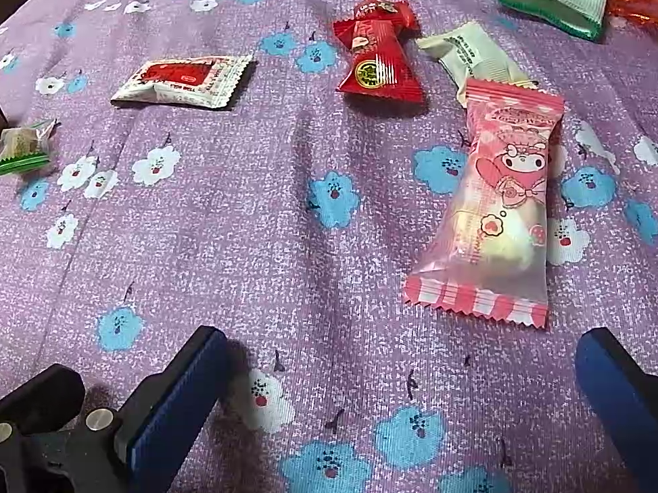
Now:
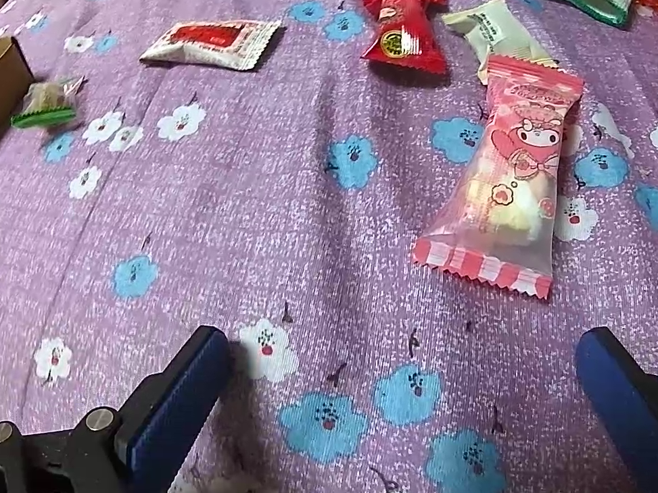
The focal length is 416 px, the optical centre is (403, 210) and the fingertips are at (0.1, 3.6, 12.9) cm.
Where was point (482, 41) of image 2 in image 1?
[460, 65]
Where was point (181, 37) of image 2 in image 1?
[152, 76]
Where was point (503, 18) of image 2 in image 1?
[480, 40]
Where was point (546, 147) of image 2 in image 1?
[533, 172]
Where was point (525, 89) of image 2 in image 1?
[506, 113]
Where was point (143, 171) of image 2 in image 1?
[120, 218]
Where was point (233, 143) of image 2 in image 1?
[210, 186]
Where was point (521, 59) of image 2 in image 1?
[499, 82]
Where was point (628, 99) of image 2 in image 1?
[609, 114]
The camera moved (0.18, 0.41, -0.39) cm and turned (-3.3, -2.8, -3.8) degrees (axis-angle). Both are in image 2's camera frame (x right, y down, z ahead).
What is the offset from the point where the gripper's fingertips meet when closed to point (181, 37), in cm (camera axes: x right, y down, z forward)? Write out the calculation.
Match in image 1: (152, 76)
Lens distortion: too large to triangulate
Depth by eye ≈ 18.4 cm
Right of the camera ≈ -11.8 cm
Down from the camera ≈ -9.2 cm
Offset = (right, down, depth) - fingertips = (-11.8, -9.2, 18.4) - (0.1, 3.6, 12.9) = (-11.9, -12.8, 5.5) cm
Would the fingertips close on that exact spot? no
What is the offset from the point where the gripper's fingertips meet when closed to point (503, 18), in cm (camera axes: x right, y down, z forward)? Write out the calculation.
Match in image 1: (480, 40)
Lens distortion: too large to triangulate
Depth by eye ≈ 17.3 cm
Right of the camera ≈ 4.6 cm
Down from the camera ≈ -8.8 cm
Offset = (right, down, depth) - fingertips = (4.6, -8.8, 17.3) - (0.1, 3.6, 12.9) = (4.5, -12.4, 4.4) cm
Would the fingertips close on that exact spot? no
